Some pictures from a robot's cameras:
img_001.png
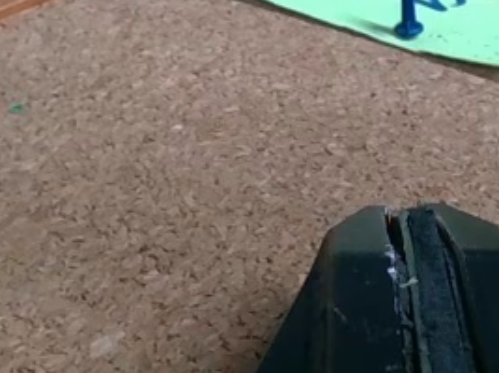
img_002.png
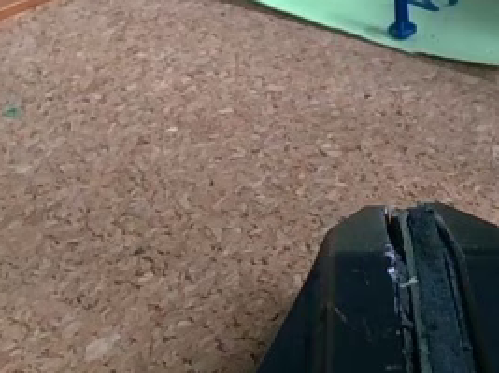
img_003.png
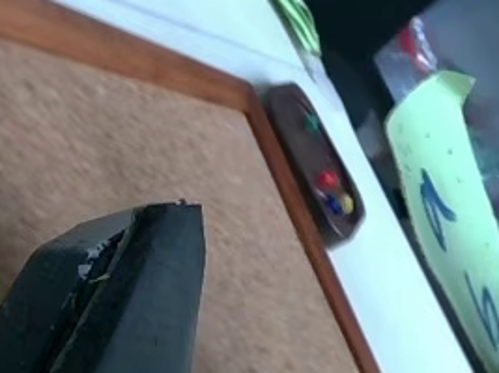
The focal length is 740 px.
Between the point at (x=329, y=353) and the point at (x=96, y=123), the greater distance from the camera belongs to the point at (x=329, y=353).
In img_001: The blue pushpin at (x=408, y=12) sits 17.9 centimetres from the camera.
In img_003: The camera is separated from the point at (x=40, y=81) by 20.9 centimetres.
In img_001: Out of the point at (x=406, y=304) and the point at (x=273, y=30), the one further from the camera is the point at (x=273, y=30).
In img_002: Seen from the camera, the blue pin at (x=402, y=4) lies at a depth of 18.6 centimetres.
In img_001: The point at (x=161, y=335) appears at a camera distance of 11.3 centimetres.
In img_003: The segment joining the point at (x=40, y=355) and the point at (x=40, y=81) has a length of 15.5 centimetres.
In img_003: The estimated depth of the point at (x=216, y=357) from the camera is 21.9 centimetres.
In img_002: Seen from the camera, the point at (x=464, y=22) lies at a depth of 18.5 centimetres.
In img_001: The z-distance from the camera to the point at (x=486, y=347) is 6.4 centimetres.
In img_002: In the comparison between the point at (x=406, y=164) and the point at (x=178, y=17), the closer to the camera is the point at (x=406, y=164).
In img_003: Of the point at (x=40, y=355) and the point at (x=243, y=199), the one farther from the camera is the point at (x=243, y=199).
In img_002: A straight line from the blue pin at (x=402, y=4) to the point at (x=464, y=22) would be 1.7 centimetres long.
